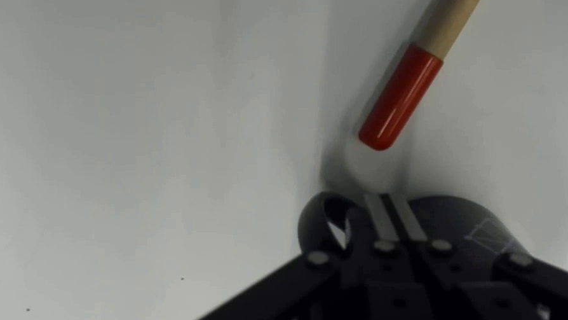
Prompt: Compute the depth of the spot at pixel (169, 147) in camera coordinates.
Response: About 10in

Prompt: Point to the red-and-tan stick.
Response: (399, 97)

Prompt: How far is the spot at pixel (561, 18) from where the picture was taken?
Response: About 8in

